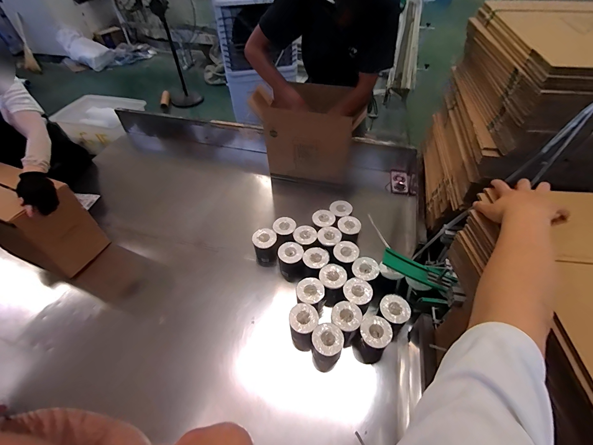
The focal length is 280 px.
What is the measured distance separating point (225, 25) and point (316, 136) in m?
1.598

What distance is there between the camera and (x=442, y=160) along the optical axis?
95.1 centimetres

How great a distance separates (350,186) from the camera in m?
1.519

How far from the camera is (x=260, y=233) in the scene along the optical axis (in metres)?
1.097

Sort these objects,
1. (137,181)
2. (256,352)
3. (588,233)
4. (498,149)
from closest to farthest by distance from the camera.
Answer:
(588,233) < (498,149) < (256,352) < (137,181)

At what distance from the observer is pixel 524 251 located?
1.116ft

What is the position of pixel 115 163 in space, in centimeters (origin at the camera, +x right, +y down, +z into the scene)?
(-106.1, -34.5, 164.2)

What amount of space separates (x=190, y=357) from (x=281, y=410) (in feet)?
1.122

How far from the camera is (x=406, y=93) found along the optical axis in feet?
6.571

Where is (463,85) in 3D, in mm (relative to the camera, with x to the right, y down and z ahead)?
(516, -424, 867)

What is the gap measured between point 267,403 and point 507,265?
784mm

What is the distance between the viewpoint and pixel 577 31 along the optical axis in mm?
656

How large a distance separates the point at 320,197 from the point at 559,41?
101.8cm

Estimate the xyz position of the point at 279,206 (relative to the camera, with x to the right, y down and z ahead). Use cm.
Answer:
(-8.9, -8.3, 143.6)

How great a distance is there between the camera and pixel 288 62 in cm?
243.0

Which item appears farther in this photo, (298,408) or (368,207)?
(368,207)

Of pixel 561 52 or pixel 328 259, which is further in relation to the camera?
pixel 328 259

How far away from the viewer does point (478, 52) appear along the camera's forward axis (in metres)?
0.803

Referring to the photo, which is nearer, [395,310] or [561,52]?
[561,52]

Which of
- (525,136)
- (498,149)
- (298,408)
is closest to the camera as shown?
(525,136)

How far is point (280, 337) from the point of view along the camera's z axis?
981mm

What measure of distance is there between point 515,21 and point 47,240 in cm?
157.3

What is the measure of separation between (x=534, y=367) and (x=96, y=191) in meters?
1.817
